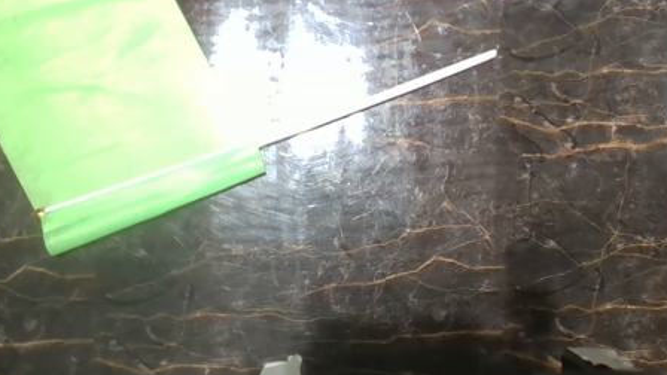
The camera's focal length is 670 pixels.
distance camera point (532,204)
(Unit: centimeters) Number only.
42.8

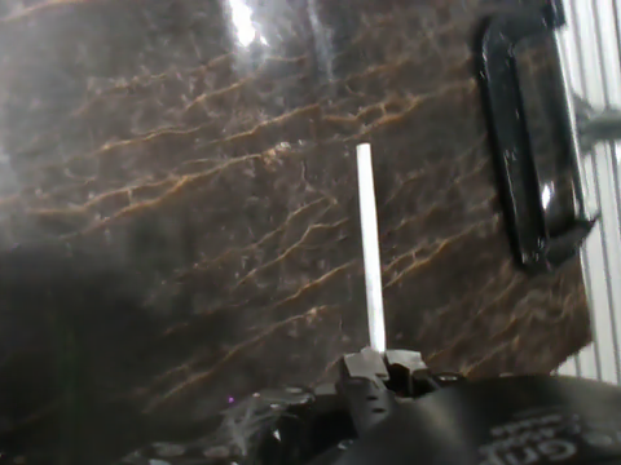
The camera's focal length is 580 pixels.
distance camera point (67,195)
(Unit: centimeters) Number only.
40.0

